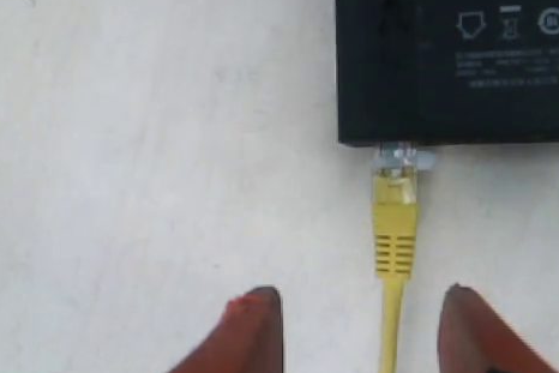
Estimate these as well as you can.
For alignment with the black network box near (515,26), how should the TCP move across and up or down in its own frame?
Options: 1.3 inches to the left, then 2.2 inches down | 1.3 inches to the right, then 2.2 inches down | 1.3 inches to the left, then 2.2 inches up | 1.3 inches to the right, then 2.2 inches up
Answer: 1.3 inches to the right, then 2.2 inches up
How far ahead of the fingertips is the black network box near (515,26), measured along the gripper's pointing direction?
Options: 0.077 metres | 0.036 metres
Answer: 0.036 metres
